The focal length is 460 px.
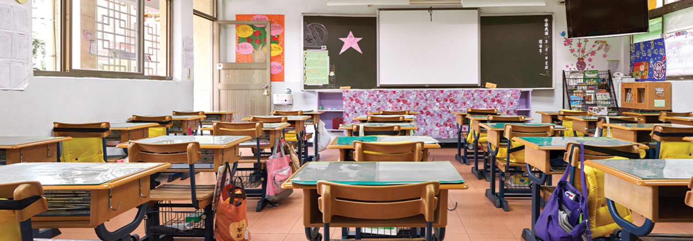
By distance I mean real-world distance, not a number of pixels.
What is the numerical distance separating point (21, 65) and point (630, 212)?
475 cm

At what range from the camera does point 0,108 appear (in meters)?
3.87

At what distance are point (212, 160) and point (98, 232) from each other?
1.43 metres

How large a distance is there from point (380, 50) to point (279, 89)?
2140 mm

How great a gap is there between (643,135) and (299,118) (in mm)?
3516

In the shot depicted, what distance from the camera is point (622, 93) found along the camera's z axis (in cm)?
773

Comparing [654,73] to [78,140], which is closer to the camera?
[78,140]

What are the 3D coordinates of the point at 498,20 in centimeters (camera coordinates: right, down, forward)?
(297, -196, 885)

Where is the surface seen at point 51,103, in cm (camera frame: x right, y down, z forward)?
(-278, -16, 446)

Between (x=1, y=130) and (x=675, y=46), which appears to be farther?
(x=675, y=46)

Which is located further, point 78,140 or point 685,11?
point 685,11

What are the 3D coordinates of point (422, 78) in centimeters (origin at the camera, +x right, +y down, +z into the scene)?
(152, -83, 902)

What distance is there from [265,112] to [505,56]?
4.80 meters

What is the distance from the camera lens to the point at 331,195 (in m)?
1.46

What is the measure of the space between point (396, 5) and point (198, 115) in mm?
4313

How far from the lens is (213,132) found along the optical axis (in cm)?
410

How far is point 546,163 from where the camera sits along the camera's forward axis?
2.62m

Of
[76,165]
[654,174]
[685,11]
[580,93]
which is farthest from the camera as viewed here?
[580,93]

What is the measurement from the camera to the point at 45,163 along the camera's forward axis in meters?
2.06

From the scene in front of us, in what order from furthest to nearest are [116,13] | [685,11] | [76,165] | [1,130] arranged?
[685,11] > [116,13] > [1,130] > [76,165]

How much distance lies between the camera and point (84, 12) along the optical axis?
17.0 ft

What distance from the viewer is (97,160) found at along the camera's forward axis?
3.98m

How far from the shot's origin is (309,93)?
9232 mm
